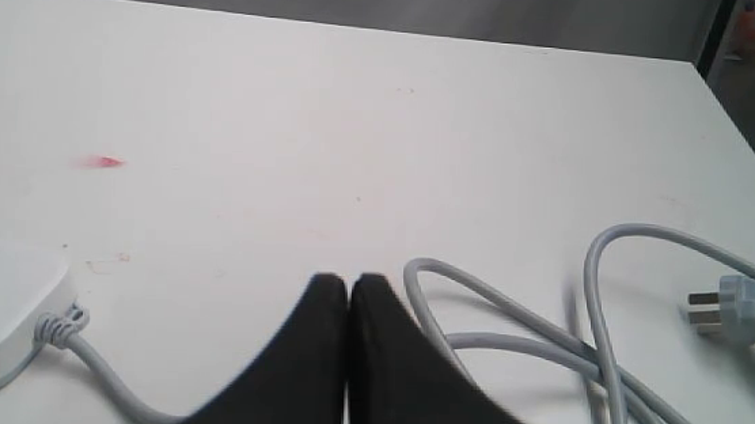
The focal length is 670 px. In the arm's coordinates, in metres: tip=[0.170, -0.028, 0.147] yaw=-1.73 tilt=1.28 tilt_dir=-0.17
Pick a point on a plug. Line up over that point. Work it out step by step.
Plug: at (727, 309)
Where the gripper would land: below the picture
Offset right in the picture ~ 0.213 m
Offset up in the picture ~ 0.163 m
Picture right, in the arm's axes = (cos(yaw), sin(yaw)) = (cos(-1.73), sin(-1.73)) = (-0.159, -0.987)
Picture up, in the arm's axes = (-sin(yaw), cos(yaw)) = (0.987, -0.159)
Move = offset right * picture right + offset up * picture up = 0.213 * (-0.159, -0.987) + 0.163 * (0.987, -0.159) = (0.127, -0.236) m
Goal = tip + move = (0.170, -0.028) + (0.127, -0.236) = (0.297, -0.264) m
Distance to move = sqrt(0.127**2 + (-0.236)**2) = 0.268 m
Lined up already (within 0.02 m)? 0.268 >= 0.02, so no
